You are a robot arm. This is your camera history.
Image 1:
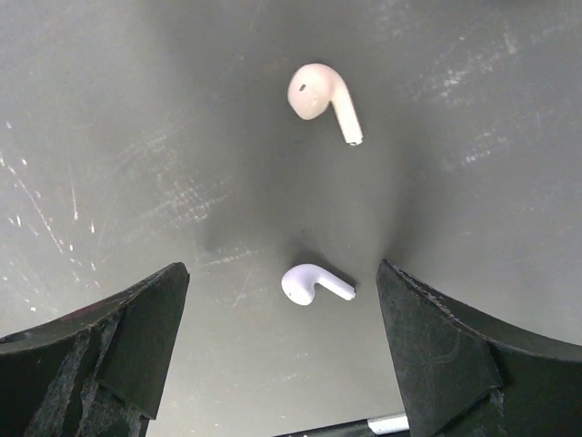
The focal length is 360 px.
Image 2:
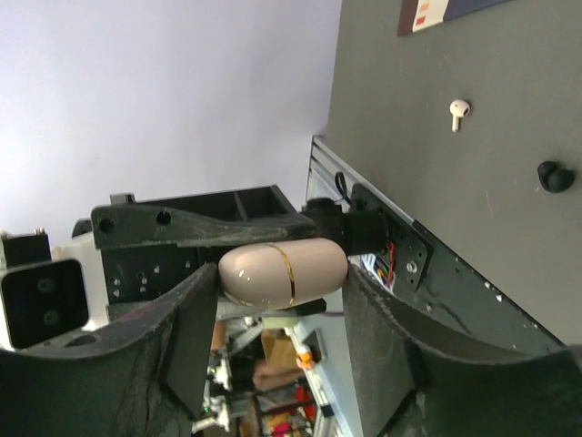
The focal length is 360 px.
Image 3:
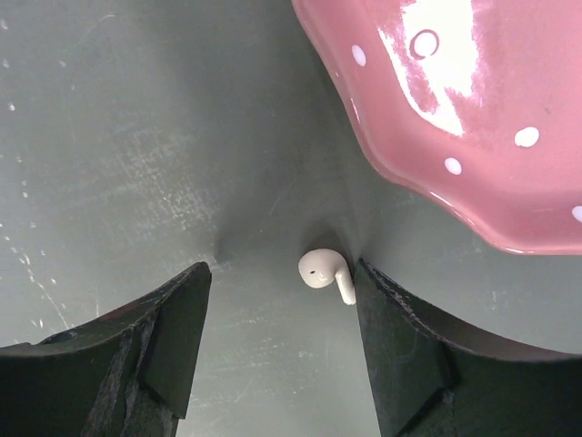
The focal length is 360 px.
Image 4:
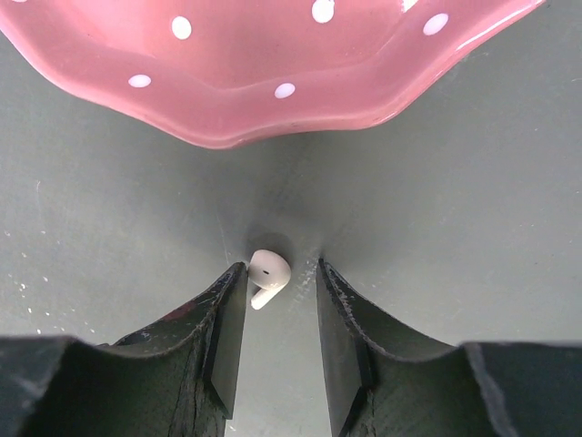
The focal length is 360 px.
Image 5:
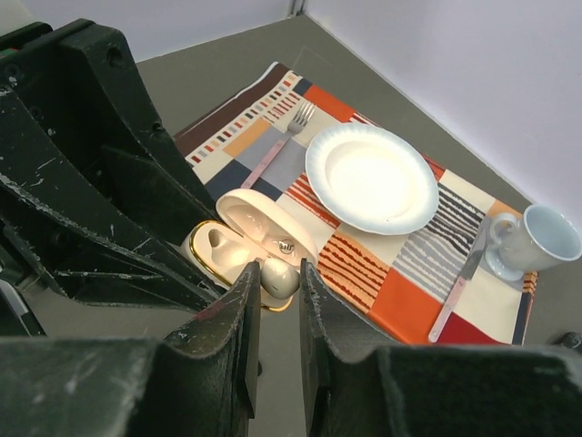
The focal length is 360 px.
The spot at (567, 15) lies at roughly 509 millimeters from the camera.
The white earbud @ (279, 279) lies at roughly 147 millimeters from the camera.
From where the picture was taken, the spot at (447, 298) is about 482 millimeters away.
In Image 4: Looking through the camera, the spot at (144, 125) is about 136 millimeters away.
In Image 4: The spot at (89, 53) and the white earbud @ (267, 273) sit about 99 millimeters from each other.
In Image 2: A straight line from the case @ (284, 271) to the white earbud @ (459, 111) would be 309 millimeters long.
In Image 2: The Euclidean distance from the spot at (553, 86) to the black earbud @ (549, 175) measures 69 millimeters.
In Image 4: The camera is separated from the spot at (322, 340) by 125 millimeters.
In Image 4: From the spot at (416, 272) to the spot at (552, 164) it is 60 millimeters.
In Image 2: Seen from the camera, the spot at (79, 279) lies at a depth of 202 millimeters.
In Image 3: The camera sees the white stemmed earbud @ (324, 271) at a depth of 142 millimeters.
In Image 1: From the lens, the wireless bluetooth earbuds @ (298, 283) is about 150 millimeters away.
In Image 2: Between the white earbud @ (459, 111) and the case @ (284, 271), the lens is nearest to the case.
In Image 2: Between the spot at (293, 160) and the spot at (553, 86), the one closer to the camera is the spot at (553, 86).
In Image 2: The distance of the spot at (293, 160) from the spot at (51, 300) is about 606 millimeters.
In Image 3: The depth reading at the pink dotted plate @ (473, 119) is 110 millimeters.
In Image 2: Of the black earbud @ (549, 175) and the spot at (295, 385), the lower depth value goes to the black earbud @ (549, 175).
